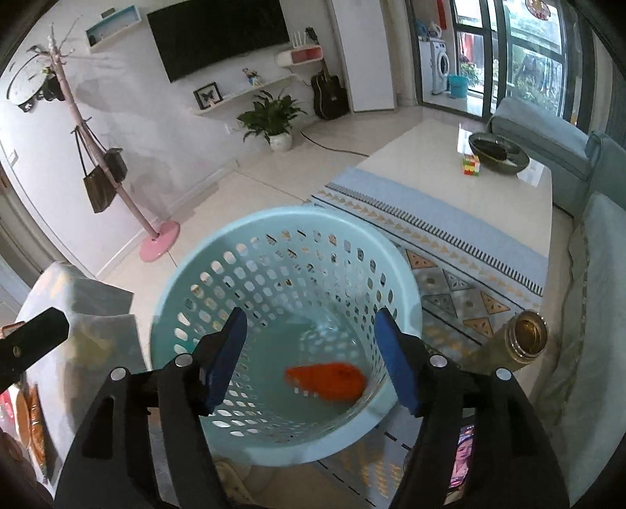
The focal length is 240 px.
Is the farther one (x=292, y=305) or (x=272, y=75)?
(x=272, y=75)

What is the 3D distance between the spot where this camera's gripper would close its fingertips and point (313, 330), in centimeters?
29.4

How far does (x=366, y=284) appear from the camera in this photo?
0.916 ft

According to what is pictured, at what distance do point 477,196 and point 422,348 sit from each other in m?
0.705

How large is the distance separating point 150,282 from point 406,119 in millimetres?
2492

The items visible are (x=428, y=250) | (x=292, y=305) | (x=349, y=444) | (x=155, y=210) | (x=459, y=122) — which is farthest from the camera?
(x=459, y=122)

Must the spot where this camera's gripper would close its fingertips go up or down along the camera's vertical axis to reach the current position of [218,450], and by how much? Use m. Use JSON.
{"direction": "down", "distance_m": 0.111}

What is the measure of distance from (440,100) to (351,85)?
1259 millimetres

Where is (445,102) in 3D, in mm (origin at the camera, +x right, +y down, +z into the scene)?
(1600, -1830, 2142)

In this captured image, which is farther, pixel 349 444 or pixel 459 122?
pixel 459 122

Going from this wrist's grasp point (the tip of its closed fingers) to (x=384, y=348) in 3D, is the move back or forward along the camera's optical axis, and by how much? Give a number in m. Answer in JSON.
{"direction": "back", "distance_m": 0.032}

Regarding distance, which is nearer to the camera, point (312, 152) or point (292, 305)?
point (292, 305)

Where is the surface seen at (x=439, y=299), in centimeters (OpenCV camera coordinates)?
(25.2, 8.8, 42.7)

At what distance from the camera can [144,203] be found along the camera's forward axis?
1427 millimetres

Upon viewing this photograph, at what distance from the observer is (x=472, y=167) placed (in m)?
0.635

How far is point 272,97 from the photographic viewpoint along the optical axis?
1.663 m

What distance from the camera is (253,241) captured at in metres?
0.303

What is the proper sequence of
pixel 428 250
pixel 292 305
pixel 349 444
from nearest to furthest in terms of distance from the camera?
pixel 349 444 < pixel 292 305 < pixel 428 250

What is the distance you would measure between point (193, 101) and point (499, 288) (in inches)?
76.04

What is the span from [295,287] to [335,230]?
0.137m

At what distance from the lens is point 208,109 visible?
1.348 metres

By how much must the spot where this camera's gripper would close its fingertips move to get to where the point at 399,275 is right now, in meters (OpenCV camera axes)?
(0.073, -0.020, 0.066)

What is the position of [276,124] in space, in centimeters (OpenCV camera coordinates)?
(-27.2, -96.9, 159.0)

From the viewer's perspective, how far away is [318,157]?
1.659m

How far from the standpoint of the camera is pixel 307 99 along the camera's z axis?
1.939 m

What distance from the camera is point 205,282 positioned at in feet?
0.930

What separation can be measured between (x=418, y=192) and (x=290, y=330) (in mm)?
524
